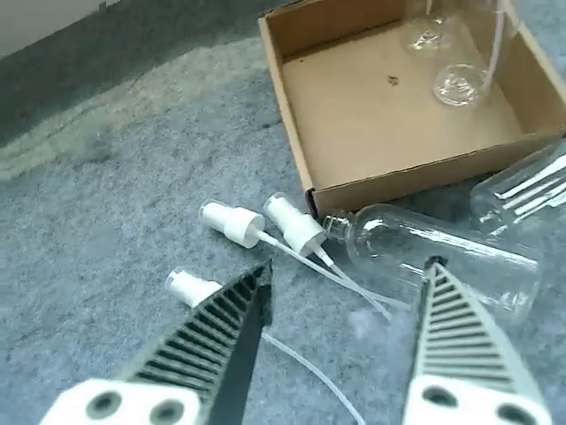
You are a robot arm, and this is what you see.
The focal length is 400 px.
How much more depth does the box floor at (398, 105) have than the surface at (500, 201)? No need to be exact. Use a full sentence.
The range offset of the box floor at (398, 105) beyond the surface at (500, 201) is 0.05 m.
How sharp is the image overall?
It is somewhat soft and grainy, with no very crisp detail.
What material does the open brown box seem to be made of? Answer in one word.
Cardboard
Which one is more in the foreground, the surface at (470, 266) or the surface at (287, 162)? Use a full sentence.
Looking at the surface at (470, 266) and the surface at (287, 162), what sits nearer the lens is the surface at (470, 266).
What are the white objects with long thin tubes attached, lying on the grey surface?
Spray pump tops
